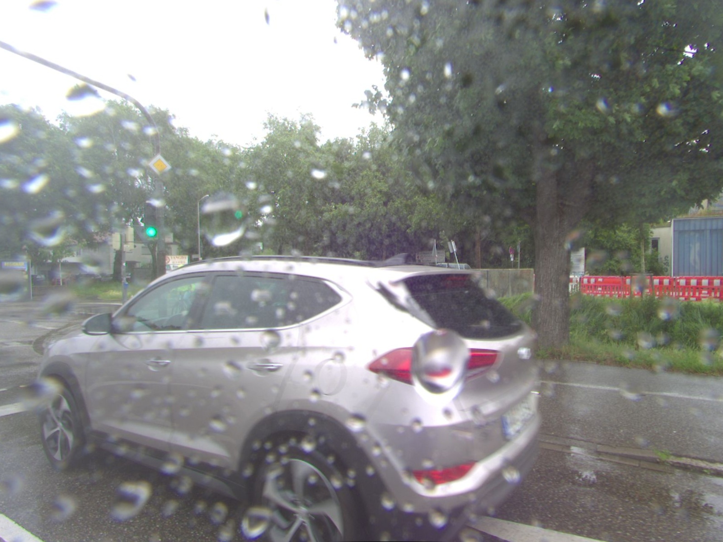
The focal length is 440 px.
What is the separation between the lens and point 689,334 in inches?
432

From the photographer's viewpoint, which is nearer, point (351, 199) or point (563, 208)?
point (563, 208)

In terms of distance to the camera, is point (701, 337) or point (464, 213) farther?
point (701, 337)

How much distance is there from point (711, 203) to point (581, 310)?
6.41 meters

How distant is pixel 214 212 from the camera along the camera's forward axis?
41.5 m

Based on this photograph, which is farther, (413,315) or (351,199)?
(351,199)

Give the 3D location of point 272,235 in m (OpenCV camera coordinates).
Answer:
(-10.48, -4.07, 53.54)

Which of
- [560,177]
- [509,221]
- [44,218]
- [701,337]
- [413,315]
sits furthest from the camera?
[44,218]

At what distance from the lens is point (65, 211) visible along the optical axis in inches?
1780

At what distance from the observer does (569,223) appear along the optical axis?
7.34 m

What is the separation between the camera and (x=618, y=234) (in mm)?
7823

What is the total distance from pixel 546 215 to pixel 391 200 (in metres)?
37.2

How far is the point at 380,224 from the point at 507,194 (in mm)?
37056

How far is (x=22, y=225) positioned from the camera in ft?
121

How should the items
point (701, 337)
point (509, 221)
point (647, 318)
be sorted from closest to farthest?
point (509, 221) < point (701, 337) < point (647, 318)

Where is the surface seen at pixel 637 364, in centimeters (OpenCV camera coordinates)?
(427, 139, 659)

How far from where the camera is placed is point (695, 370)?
611cm

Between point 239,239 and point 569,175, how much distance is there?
118ft

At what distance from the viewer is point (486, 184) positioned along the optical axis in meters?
7.38

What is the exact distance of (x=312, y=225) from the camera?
49.4m

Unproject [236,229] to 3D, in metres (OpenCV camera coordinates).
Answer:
(-11.46, -3.69, 41.72)

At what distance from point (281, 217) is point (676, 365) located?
5969cm

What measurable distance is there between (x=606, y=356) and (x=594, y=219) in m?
2.43
